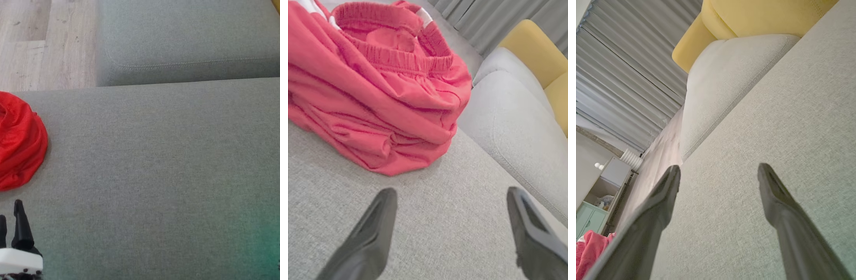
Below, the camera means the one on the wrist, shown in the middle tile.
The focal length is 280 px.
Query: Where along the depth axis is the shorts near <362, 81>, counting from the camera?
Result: Close to 21.1 cm.
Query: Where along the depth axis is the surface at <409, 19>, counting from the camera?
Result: Close to 25.3 cm.
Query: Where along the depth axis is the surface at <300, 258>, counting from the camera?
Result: Close to 15.8 cm.
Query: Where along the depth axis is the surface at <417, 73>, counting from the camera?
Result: Close to 25.4 cm.
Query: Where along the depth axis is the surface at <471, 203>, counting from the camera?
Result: Close to 29.7 cm.
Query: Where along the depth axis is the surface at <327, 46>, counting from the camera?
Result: Close to 21.1 cm.
